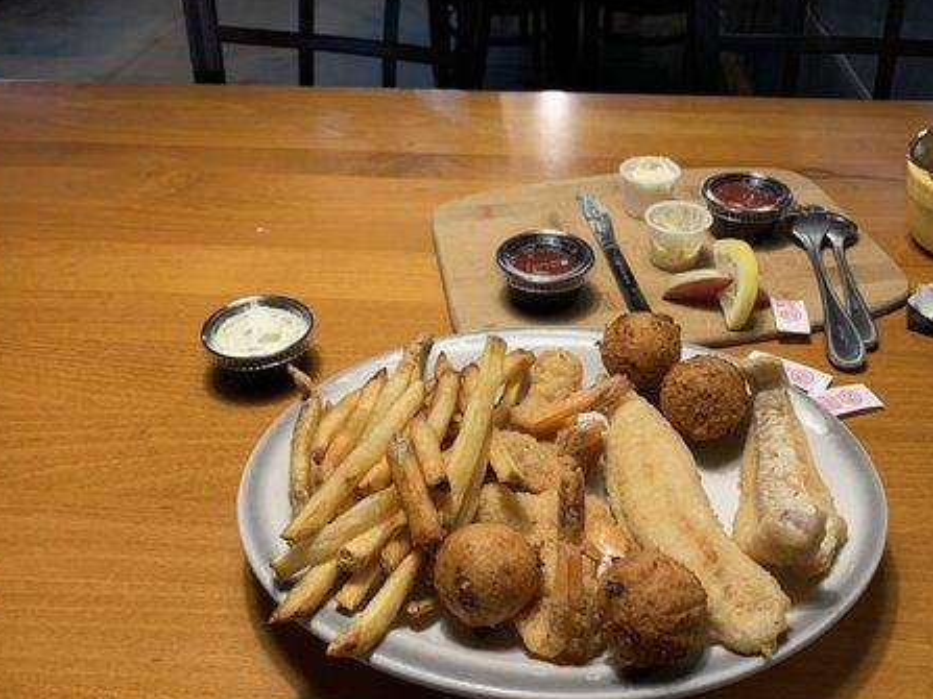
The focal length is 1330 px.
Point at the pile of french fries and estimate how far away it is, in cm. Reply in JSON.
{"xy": [391, 483], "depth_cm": 66.3}
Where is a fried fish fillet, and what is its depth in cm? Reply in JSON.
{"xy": [687, 526], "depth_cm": 66.0}
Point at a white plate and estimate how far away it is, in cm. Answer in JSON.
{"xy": [501, 649], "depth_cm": 62.7}
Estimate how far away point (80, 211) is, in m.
1.049
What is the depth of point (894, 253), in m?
0.993
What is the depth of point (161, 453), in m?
0.784
